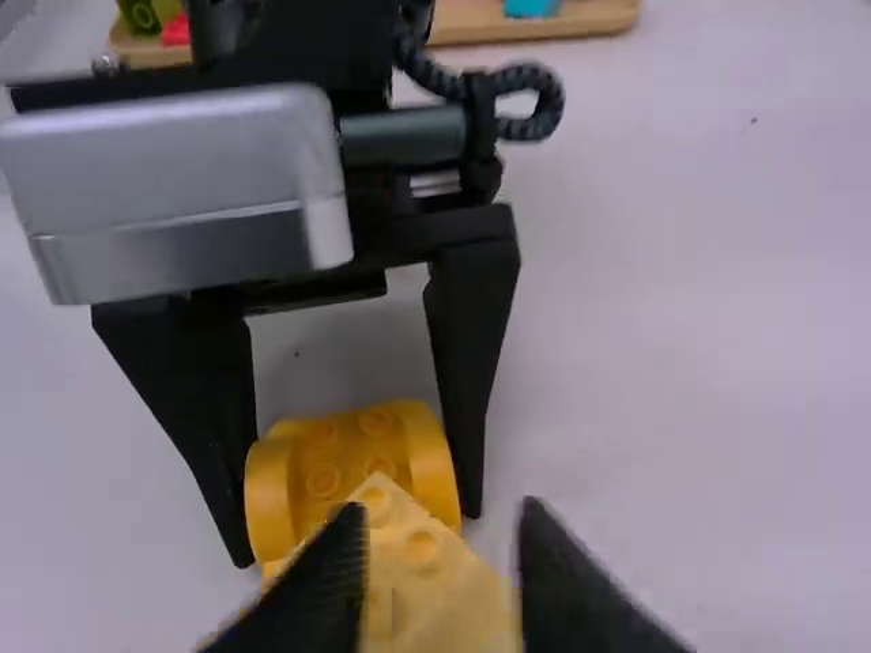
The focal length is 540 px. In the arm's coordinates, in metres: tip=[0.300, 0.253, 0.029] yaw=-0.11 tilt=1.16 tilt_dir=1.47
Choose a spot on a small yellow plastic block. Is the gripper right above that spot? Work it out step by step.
Small yellow plastic block: pixel (309, 463)
Going straight down, the gripper lands at: (442, 570)
Offset right in the picture ≈ -0.038 m
Offset up in the picture ≈ 0.035 m
Picture right, in the arm's axes = (cos(yaw), sin(yaw)) = (cos(-0.11), sin(-0.11)) = (0.994, -0.110)
Picture up, in the arm's axes = (-sin(yaw), cos(yaw)) = (0.110, 0.994)
Move = offset right × picture right + offset up × picture up = -0.038 × (0.994, -0.110) + 0.035 × (0.110, 0.994) = (-0.034, 0.039) m
Goal = tip + move = (0.300, 0.253) + (-0.034, 0.039) = (0.266, 0.292) m
Distance to move = √((-0.034)² + 0.039²) = 0.052 m
Lined up (within 0.02 m)? 0.052 ≥ 0.02, so no
